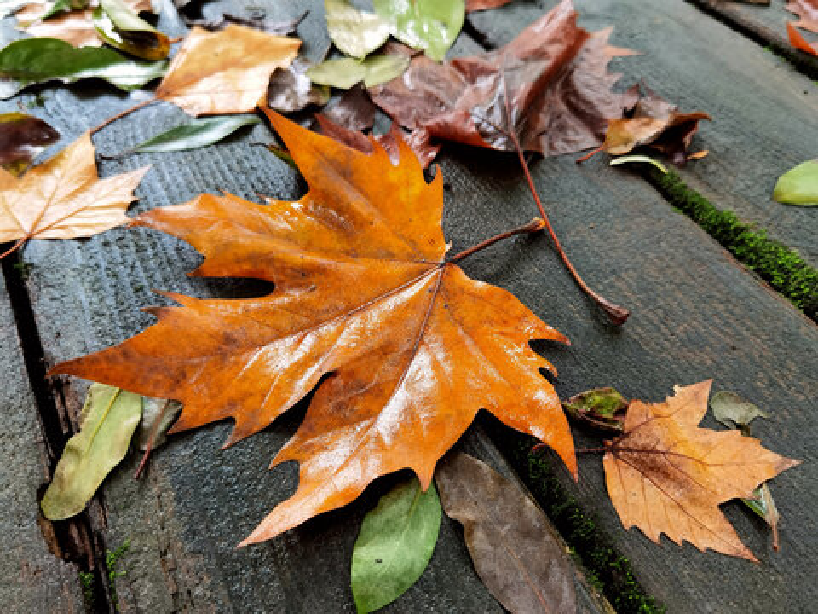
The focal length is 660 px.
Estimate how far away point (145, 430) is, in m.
0.234
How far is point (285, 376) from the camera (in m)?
0.224
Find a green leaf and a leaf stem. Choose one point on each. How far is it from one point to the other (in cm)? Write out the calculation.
Green leaf: at (92, 449), depth ≈ 23.0 cm
Leaf stem: at (599, 299), depth ≈ 26.7 cm
Offset across the image ≈ 19.3 cm
Depth offset = 26.7 - 23.0 = 3.7 cm
Straight-line distance = √(offset across the image² + depth offset²) = √(19.3² + 3.7²) = 19.7 cm
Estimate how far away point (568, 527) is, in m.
0.229
